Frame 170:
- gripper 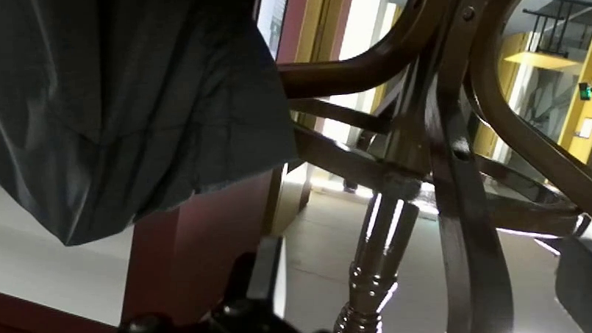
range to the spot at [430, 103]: 0.33m
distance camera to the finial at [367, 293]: 0.42m
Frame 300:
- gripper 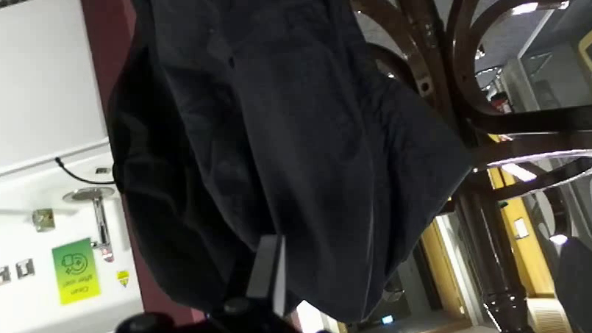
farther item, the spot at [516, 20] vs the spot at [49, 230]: the spot at [516, 20]
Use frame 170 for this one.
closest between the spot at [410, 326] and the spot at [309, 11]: the spot at [410, 326]
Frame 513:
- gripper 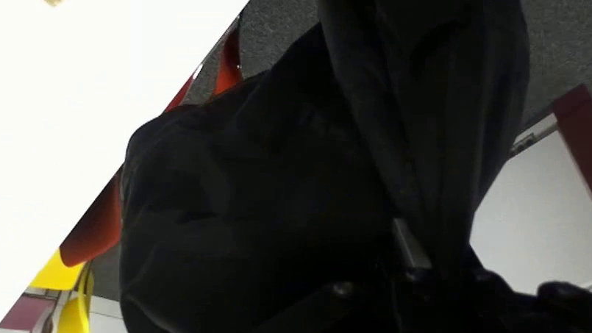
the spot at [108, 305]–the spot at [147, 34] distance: 2.87m
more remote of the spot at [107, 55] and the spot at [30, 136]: the spot at [30, 136]
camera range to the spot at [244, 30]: 1.94m
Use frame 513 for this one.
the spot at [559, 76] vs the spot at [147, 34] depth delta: 1.05m
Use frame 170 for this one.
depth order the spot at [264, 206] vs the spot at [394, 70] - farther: the spot at [264, 206]
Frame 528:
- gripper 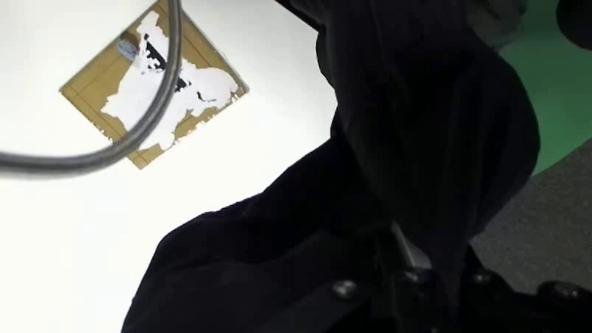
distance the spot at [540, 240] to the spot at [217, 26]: 1.57m
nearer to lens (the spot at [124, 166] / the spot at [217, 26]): the spot at [217, 26]
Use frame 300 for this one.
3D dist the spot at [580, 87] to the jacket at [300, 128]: 4.34m
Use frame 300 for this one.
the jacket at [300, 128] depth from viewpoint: 0.27m
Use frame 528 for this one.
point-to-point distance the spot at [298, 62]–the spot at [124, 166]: 0.43m
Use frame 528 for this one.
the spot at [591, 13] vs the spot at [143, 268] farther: the spot at [143, 268]
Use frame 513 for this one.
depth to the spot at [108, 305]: 3.48m
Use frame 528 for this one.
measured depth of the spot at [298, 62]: 0.90m
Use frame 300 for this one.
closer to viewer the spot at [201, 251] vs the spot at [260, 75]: the spot at [260, 75]
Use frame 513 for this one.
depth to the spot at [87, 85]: 1.19m
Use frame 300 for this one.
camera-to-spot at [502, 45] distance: 4.34m
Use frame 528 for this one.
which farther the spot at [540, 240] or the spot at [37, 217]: the spot at [540, 240]
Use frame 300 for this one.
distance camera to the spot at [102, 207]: 2.47m
